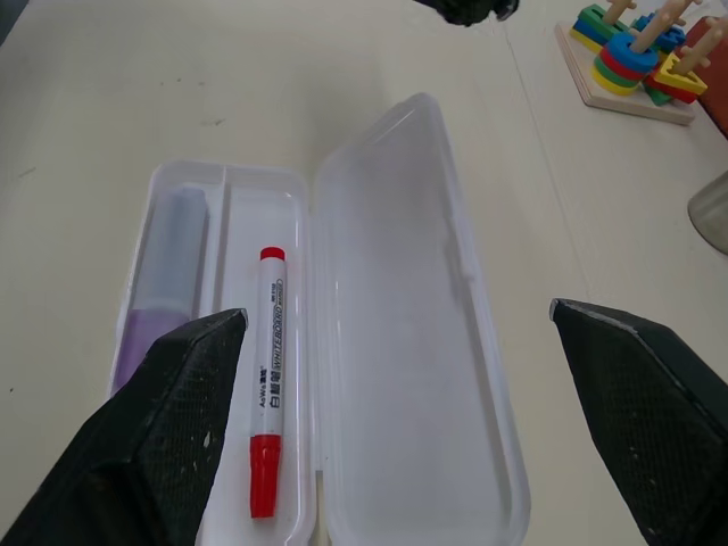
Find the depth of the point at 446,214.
Approximately 17.6 cm
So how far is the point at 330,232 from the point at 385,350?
Approximately 8.4 cm
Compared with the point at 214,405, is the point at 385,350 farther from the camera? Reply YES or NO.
YES
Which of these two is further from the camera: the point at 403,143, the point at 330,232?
The point at 330,232
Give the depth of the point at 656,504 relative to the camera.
Approximately 6.7 cm
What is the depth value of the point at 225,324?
Approximately 9.0 cm
